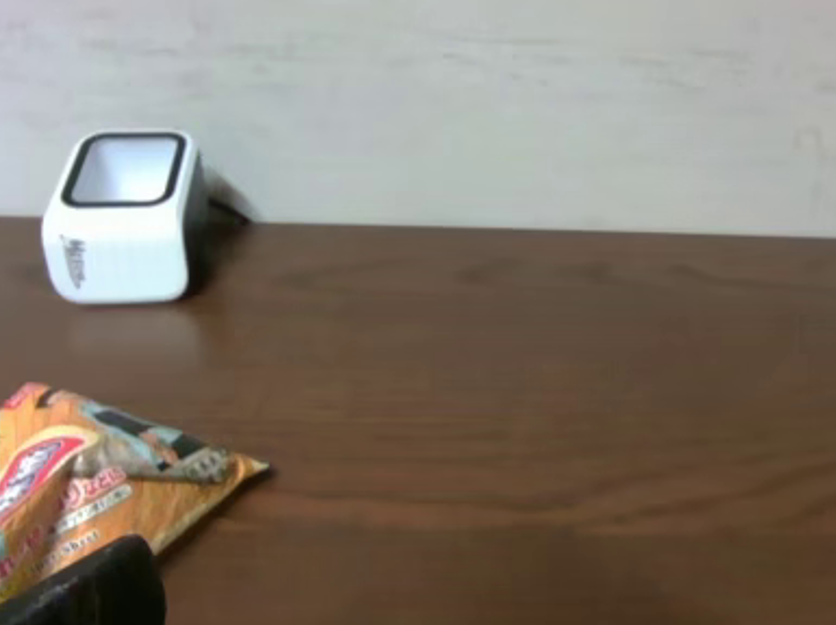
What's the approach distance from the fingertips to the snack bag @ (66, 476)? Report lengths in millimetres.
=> 157 millimetres
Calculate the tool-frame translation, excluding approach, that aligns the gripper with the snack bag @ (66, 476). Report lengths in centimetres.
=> 17.6 centimetres to the left, then 9.6 centimetres down
